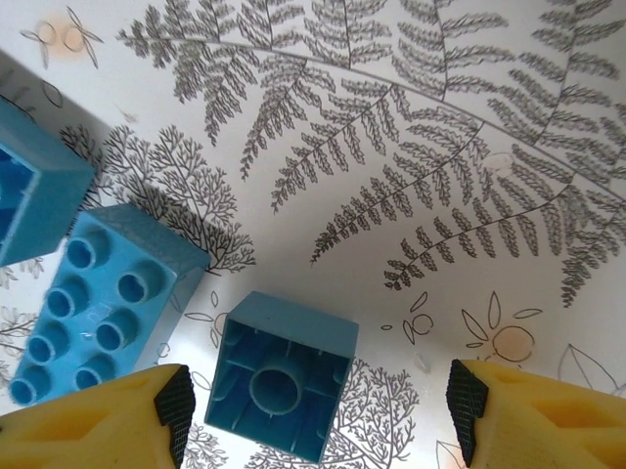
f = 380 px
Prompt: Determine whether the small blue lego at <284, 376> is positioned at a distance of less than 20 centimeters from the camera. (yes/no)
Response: Yes.

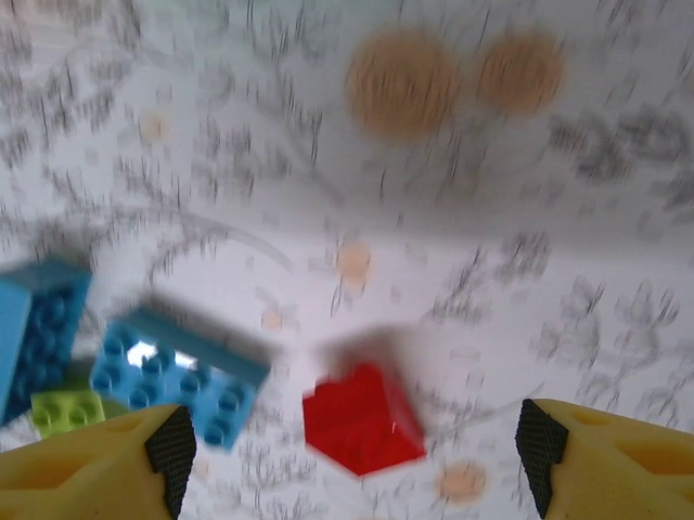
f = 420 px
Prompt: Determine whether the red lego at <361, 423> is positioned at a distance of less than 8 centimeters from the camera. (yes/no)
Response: No.

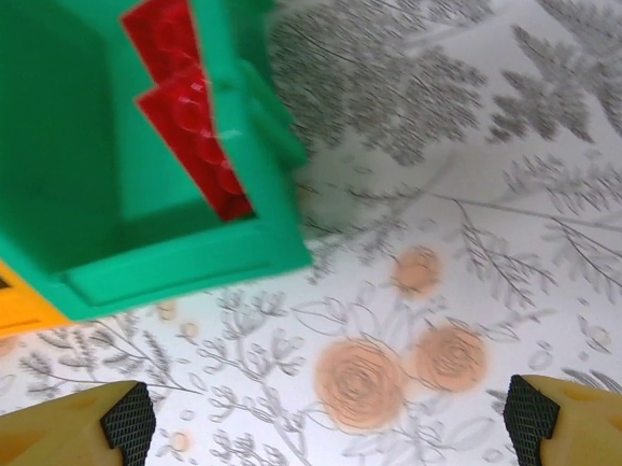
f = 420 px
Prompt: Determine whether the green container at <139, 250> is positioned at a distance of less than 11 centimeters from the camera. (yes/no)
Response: No.

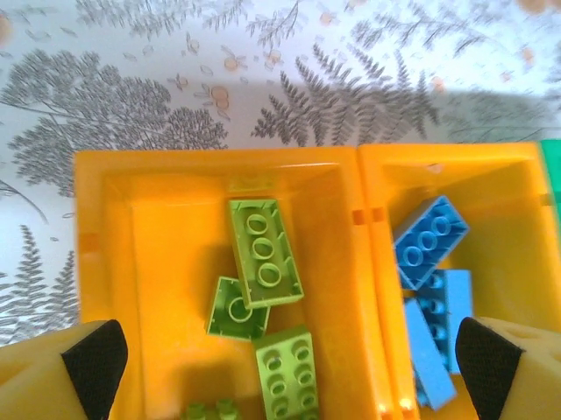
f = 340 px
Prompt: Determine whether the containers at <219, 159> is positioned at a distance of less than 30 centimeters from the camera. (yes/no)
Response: Yes.

